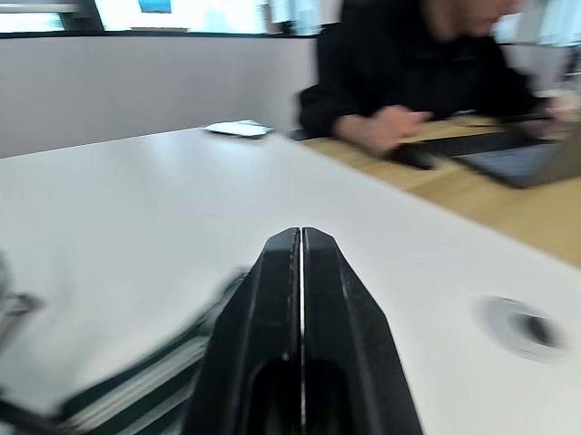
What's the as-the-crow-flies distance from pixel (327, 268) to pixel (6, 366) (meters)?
0.269
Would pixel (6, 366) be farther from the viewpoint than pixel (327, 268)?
Yes
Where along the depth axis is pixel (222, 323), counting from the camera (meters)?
0.061
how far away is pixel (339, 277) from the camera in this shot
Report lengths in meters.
0.067
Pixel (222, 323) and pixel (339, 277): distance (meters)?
0.029
